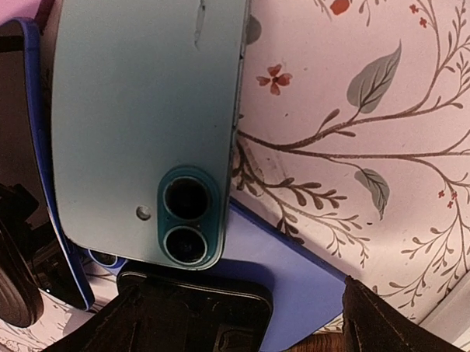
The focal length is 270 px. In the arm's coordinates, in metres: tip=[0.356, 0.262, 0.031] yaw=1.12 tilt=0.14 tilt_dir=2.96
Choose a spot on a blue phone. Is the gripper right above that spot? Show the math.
Blue phone: pixel (22, 202)
Going straight down, the gripper lands at: (244, 277)
Error right in the picture ≈ -0.102 m
Error up in the picture ≈ 0.035 m
Picture right, in the arm's axes = (cos(yaw), sin(yaw)) = (cos(1.12), sin(1.12)) = (0.436, 0.900)
Picture up, in the arm's axes = (-sin(yaw), cos(yaw)) = (-0.900, 0.436)
Move = error right × picture right + error up × picture up = -0.102 × (0.436, 0.900) + 0.035 × (-0.900, 0.436) = (-0.076, -0.077) m
Goal = tip + move = (0.356, 0.262) + (-0.076, -0.077) = (0.280, 0.185) m
Length of the move = √((-0.076)² + (-0.077)²) = 0.108 m
Lined up (within 0.02 m)? 0.108 ≥ 0.02, so no
